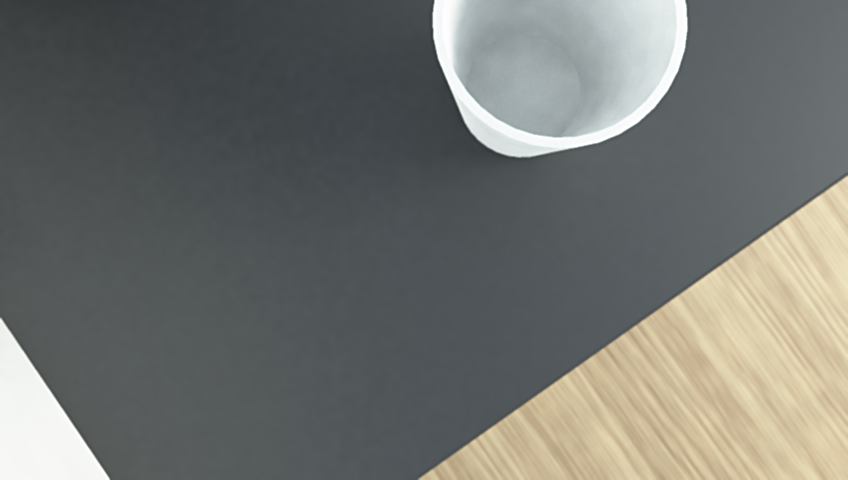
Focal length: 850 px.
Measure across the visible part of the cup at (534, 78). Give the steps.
Real size ~ 7.1 cm
Endpoints: (447, 78), (672, 78)
Size in pixels = 672 - 447 = 225 px
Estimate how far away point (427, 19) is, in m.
0.38
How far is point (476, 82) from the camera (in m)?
0.37
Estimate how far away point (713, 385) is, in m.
1.04
